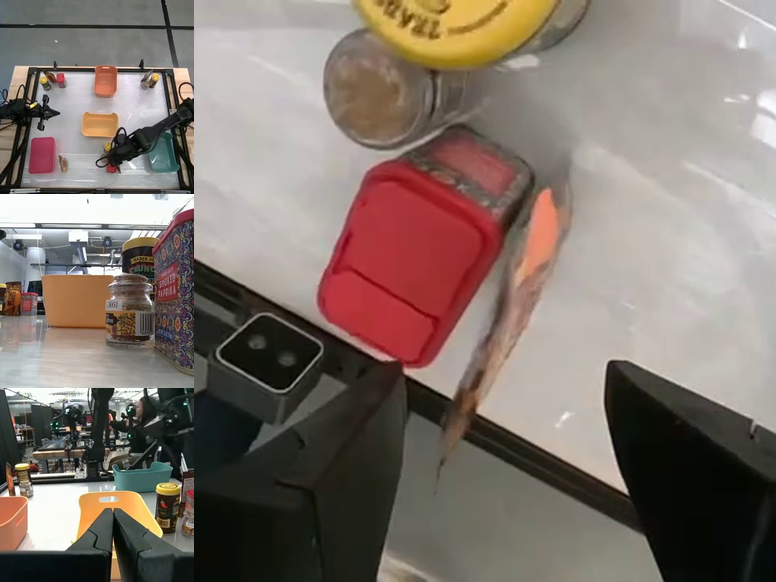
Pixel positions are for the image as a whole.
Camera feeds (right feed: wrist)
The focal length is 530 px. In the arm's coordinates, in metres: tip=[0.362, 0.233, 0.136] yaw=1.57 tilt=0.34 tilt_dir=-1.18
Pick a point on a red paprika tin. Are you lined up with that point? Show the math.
Red paprika tin: at (419, 243)
Where the gripper would land: (586, 192)
Offset right in the picture ≈ -0.043 m
Offset up in the picture ≈ 0.005 m, after correcting for the viewing angle (in raw pixels, the point is below the landing spot)
Picture right, in the arm's axes = (cos(yaw), sin(yaw)) = (cos(1.57), sin(1.57)) = (0.001, 1.000)
Picture up, in the arm's axes = (-sin(yaw), cos(yaw)) = (-1.000, 0.001)
Move = offset right · picture right + offset up · picture up = -0.043 · (0.001, 1.000) + 0.005 · (-1.000, 0.001) = (-0.005, -0.043) m
New position = tip + move = (0.362, 0.233) + (-0.005, -0.043) = (0.357, 0.190) m
Distance to move = √((-0.005)² + (-0.043)²) = 0.043 m
Lined up (within 0.02 m)? 0.043 ≥ 0.02, so no
